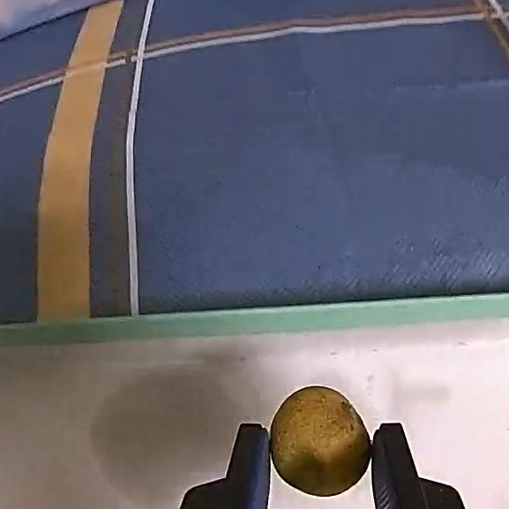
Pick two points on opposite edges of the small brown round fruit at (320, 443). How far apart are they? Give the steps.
Real size: about 2.4 cm
Opposite edges: (320, 386), (320, 496)
Size in pixels = 496 - 386 = 110 px
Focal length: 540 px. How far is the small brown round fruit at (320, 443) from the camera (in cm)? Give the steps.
Distance from the camera = focal length * real size / size in pixels = 540 * 2.4 / 110 = 11.8 cm
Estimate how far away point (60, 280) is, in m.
0.206
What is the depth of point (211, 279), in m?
0.200
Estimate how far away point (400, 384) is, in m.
0.181
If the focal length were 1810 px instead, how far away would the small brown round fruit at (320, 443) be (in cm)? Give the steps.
Distance from the camera = focal length * real size / size in pixels = 1810 * 2.4 / 110 = 39.5 cm
